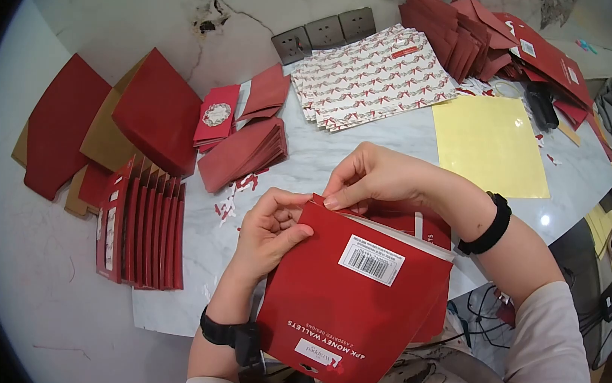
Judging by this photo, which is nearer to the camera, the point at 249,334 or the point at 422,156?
the point at 249,334

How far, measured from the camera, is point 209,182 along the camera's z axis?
411mm

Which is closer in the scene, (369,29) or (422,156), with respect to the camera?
(422,156)

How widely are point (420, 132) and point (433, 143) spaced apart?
0.03 meters

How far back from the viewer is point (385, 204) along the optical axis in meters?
0.31

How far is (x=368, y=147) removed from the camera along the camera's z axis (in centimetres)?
24.5

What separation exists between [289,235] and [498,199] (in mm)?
241

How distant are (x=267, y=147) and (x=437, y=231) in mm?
301

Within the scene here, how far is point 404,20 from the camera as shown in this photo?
0.42 meters

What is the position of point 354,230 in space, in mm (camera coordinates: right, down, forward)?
(56, 45, 260)

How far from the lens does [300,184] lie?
37.9 centimetres

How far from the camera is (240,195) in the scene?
0.41 m

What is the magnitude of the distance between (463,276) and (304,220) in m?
0.22

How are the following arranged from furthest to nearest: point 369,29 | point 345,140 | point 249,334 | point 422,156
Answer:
point 369,29
point 345,140
point 422,156
point 249,334

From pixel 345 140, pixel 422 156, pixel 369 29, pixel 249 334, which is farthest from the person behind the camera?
pixel 369 29

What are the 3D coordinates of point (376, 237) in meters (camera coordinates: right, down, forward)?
(0.080, 0.054, 0.255)

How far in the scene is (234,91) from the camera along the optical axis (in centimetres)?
52.1

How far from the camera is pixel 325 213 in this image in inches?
10.33

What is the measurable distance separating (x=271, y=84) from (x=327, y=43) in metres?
0.18

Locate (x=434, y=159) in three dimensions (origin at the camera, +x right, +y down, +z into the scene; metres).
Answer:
(0.199, -0.049, 0.316)

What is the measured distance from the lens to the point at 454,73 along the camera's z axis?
0.35 meters

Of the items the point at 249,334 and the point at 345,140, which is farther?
the point at 345,140

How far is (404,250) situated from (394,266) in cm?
2.3
